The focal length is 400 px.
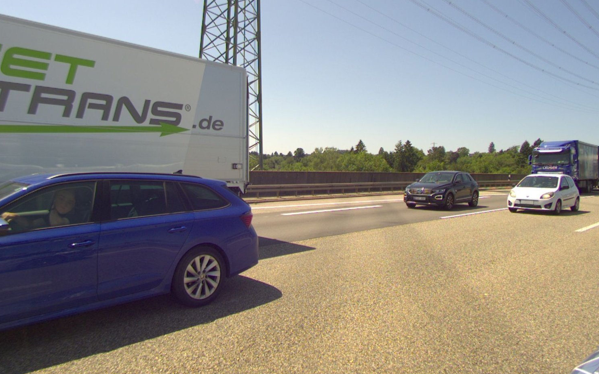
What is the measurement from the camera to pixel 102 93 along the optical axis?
642cm

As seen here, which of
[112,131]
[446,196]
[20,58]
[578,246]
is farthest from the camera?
[446,196]

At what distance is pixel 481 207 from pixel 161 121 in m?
14.2

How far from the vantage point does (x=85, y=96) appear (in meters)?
6.21

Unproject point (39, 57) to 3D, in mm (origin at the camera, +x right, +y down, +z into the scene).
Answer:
(-3979, -1905, 5754)

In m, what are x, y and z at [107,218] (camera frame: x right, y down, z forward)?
(-1.83, 0.29, 3.69)

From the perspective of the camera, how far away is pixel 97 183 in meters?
3.69

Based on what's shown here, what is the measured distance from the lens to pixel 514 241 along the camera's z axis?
9.03 meters

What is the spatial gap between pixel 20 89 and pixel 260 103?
147 feet

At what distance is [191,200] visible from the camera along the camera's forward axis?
4455mm

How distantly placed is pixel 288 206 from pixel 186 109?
30.3 ft

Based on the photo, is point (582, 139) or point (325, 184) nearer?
point (325, 184)

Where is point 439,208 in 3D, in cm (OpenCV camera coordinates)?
(554, 81, 1661)

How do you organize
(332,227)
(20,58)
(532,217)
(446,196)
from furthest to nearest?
(446,196)
(532,217)
(332,227)
(20,58)

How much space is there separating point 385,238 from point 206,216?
18.1 feet

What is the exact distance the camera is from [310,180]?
23.4 meters

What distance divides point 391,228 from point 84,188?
8.18 metres

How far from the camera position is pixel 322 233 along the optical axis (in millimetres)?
9662

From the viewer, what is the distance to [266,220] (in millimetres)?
11769

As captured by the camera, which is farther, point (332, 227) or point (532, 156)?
point (532, 156)

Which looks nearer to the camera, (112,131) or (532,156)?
(112,131)

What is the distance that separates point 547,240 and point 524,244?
990 millimetres

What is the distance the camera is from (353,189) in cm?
2636
